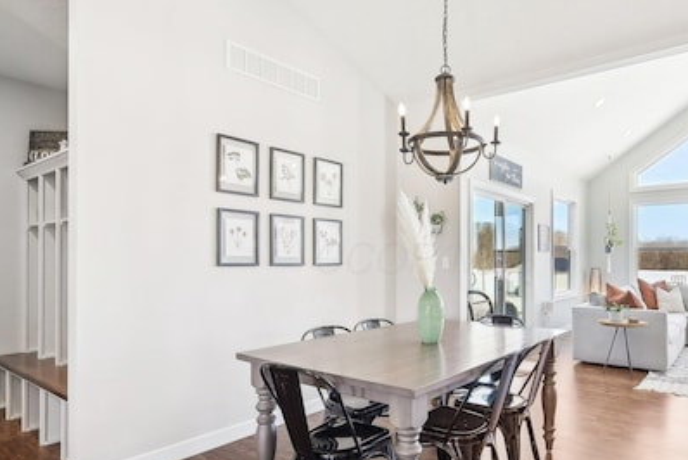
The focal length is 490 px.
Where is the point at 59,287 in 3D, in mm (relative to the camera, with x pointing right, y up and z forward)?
(-2022, -442, 3953)

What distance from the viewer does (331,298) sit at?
172 inches

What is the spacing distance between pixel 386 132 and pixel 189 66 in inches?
84.0

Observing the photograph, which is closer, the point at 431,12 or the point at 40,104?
the point at 431,12

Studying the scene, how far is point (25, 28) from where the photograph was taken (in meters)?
3.89

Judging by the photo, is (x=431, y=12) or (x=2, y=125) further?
(x=2, y=125)

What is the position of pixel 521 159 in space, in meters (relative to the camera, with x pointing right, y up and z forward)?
(2.45, 0.95, 6.43)

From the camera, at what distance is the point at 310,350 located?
259 cm

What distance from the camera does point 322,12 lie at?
165 inches

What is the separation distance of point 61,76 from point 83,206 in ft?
7.52

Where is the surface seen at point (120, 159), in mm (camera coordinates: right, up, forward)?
(-1256, 393, 3122)

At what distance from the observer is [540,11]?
3.52 meters

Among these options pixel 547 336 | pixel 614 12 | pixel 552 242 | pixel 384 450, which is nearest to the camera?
pixel 384 450

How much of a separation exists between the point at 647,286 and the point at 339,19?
5.32 m

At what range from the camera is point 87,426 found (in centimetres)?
293

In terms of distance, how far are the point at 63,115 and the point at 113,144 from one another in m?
2.33

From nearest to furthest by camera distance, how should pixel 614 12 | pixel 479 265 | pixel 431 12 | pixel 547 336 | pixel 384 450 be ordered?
pixel 384 450 → pixel 547 336 → pixel 614 12 → pixel 431 12 → pixel 479 265

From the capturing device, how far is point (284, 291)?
401 cm

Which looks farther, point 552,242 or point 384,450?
point 552,242

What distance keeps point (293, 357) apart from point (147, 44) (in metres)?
2.15

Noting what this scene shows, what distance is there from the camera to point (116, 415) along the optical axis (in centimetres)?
304

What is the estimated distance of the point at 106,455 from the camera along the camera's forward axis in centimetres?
297

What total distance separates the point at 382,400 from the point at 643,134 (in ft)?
26.4
